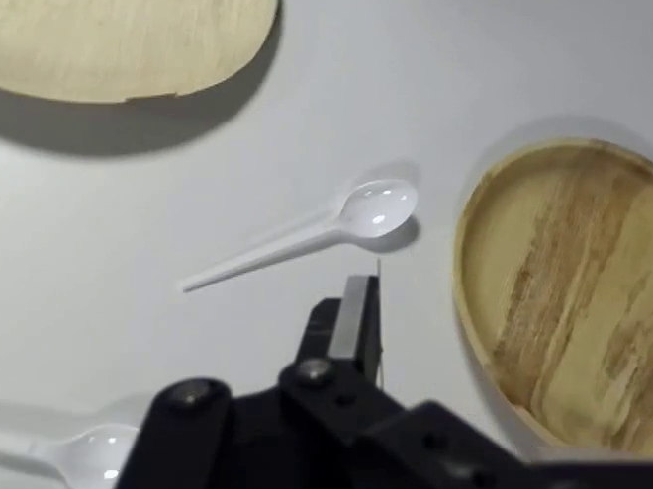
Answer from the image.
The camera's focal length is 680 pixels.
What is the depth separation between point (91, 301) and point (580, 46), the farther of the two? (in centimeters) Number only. 17.1
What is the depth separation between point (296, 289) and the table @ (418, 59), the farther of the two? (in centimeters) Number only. 8.2
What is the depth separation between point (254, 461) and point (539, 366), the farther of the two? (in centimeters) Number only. 34.8
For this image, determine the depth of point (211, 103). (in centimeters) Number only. 46.2
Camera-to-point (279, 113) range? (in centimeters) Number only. 47.4
